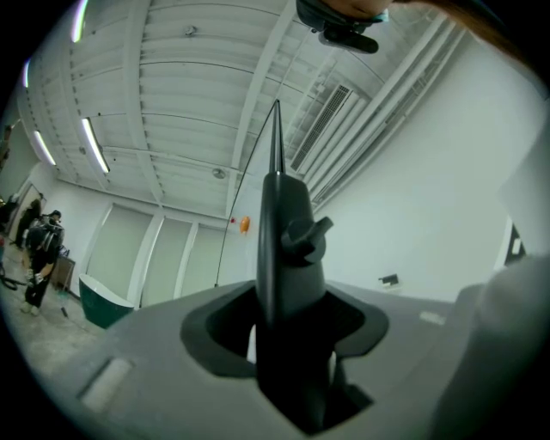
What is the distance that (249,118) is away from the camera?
116.2 centimetres

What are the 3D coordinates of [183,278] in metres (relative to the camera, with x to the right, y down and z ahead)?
(-1.769, 1.092, 1.954)

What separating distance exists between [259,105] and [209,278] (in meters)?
2.836

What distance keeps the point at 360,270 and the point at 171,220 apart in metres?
3.532

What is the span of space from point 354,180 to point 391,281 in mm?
1339

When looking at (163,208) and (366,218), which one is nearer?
(366,218)

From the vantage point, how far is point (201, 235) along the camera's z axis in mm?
2559

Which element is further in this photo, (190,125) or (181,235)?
(181,235)

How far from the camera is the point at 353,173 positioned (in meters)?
1.548

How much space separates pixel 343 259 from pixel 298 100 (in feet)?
6.406

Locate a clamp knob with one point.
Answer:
[308,234]

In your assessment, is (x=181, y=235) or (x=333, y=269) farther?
(x=181, y=235)

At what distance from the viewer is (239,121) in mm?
1282

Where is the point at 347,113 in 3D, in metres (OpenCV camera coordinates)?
(0.722, -1.116, 1.054)

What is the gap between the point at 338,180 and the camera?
1.800 m

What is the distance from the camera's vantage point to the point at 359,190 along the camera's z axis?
151.7 centimetres

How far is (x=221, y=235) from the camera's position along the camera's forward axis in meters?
2.738

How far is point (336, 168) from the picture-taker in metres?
1.522
